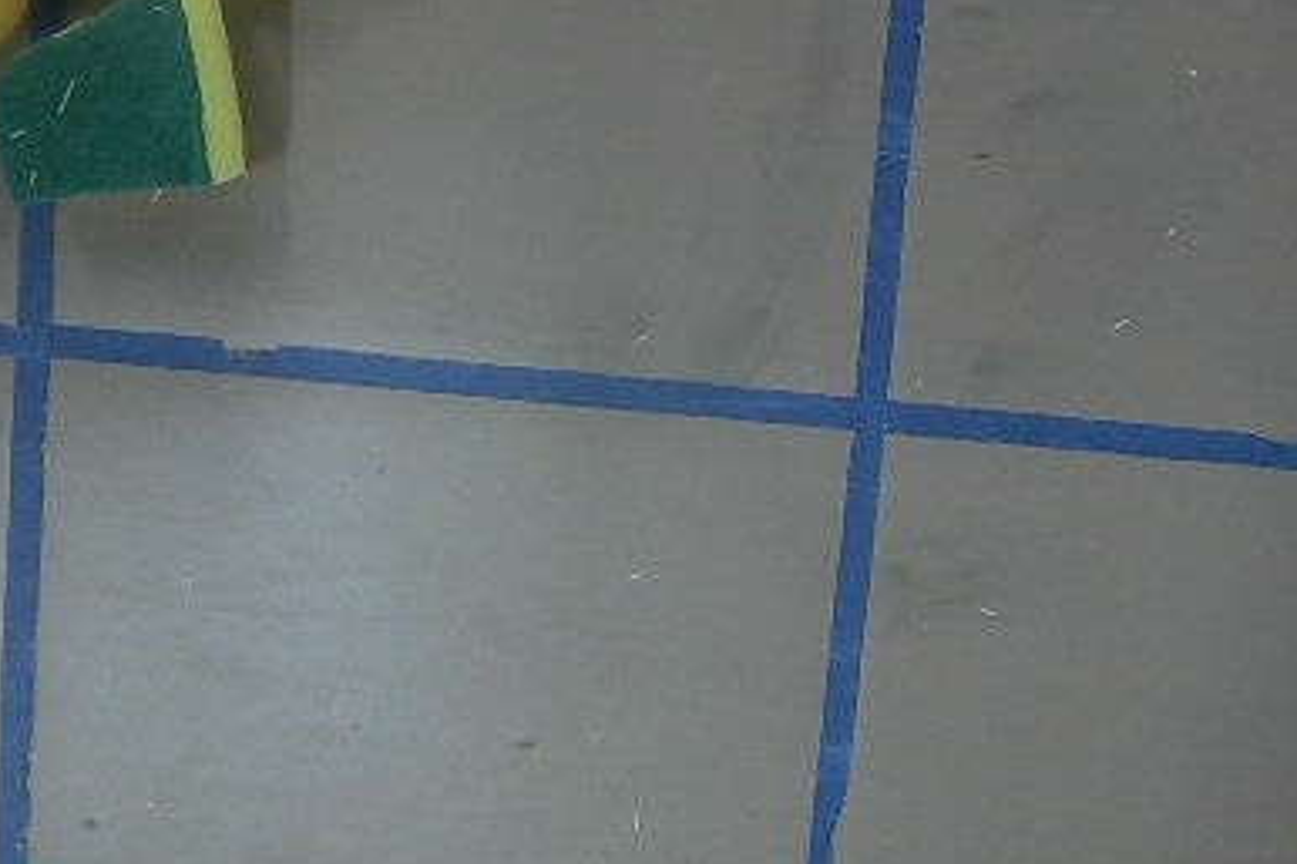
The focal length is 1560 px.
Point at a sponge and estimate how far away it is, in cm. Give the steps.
Pixel: (122, 105)
Endpoints: (101, 10), (124, 190)
Apparent size = sqrt((124 - 101)^2 + (190 - 10)^2) = 181 px
Actual size ≈ 4.8 cm
Depth = focal length * actual size / apparent size = 1560 * 4.8 / 181 = 41.4 cm
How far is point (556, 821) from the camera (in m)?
0.472
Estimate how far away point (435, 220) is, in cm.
45.1
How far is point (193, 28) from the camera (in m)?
0.416
